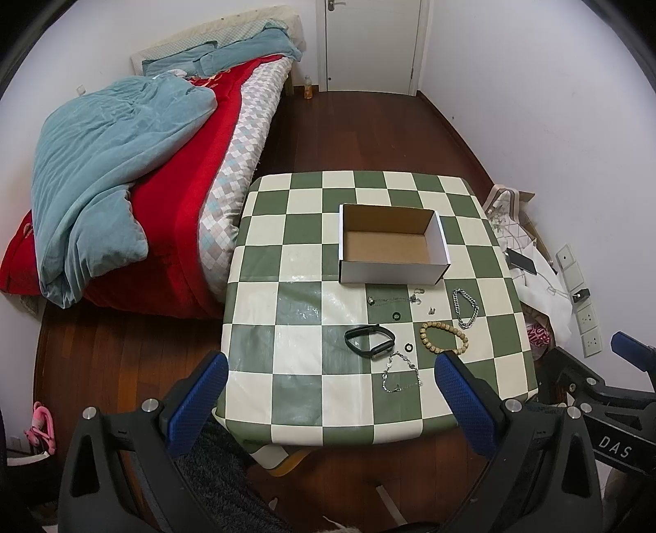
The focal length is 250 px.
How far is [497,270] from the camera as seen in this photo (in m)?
0.449

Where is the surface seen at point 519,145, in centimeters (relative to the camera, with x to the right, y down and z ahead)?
(93.2, -65.3, 84.5)

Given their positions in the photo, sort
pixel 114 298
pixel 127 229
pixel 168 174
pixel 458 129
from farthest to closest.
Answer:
pixel 458 129 > pixel 114 298 > pixel 168 174 > pixel 127 229

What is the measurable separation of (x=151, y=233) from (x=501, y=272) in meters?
0.760

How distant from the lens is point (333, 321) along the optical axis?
0.405 meters

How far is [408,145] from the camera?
1415mm

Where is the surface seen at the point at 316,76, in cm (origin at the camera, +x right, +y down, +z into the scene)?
(-12.1, -183.1, 174.3)

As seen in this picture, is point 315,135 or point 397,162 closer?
point 397,162

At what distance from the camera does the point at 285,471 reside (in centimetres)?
38.5

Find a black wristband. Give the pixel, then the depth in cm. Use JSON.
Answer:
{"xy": [370, 341], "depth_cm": 38.8}

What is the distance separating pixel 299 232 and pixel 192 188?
0.287 meters

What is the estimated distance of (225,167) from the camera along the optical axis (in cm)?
58.5

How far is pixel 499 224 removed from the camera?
32.30 inches

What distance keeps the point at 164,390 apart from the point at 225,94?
1.234m

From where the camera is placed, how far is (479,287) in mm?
431

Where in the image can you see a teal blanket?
(107,163)

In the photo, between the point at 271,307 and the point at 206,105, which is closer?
the point at 271,307

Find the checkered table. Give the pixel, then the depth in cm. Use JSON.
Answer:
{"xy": [286, 349], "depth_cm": 38.3}

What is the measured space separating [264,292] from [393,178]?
1.354 feet

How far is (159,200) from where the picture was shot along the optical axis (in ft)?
1.572

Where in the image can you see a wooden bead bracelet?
(443, 338)

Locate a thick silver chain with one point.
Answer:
[466,308]

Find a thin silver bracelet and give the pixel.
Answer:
(399,372)
